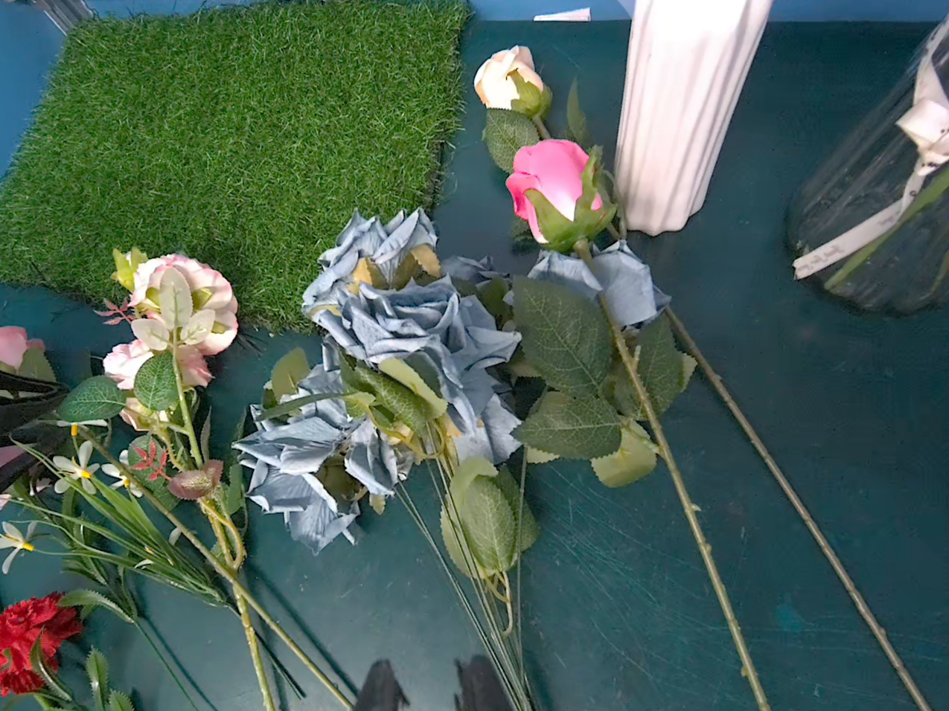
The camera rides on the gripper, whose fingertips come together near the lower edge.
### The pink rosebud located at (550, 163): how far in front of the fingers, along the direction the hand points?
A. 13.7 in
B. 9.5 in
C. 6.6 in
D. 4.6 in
B.

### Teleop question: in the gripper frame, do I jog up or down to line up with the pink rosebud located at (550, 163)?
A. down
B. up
B.

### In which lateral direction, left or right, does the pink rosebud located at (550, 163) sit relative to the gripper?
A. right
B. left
A.

